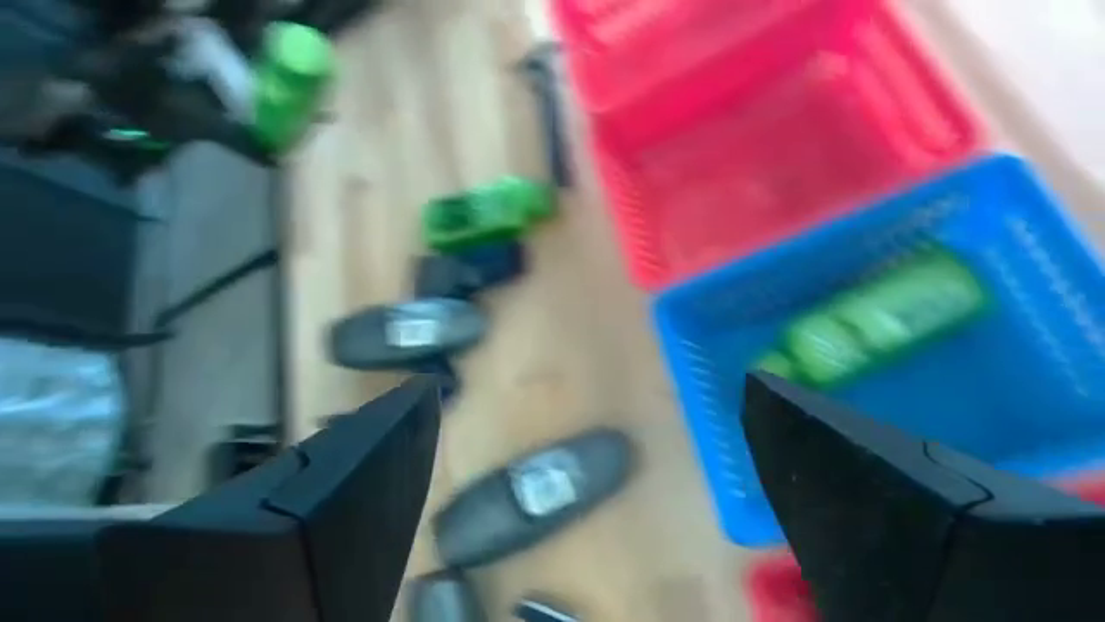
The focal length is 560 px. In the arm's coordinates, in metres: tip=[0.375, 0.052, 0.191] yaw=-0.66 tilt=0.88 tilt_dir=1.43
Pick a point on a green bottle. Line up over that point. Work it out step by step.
Green bottle: at (879, 318)
Going straight down, the gripper lands at: (787, 479)
Error right in the picture ~ 0.051 m
Error up in the picture ~ 0.063 m
Picture right, in the arm's axes = (cos(yaw), sin(yaw)) = (cos(-0.66), sin(-0.66)) = (0.790, -0.613)
Picture up, in the arm's axes = (-sin(yaw), cos(yaw)) = (0.613, 0.790)
Move = error right * picture right + error up * picture up = 0.051 * (0.790, -0.613) + 0.063 * (0.613, 0.790) = (0.079, 0.019) m
Goal = tip + move = (0.375, 0.052) + (0.079, 0.019) = (0.454, 0.071) m
Distance to move = sqrt(0.079**2 + 0.019**2) = 0.081 m
Lined up already (within 0.02 m)? 0.081 >= 0.02, so no
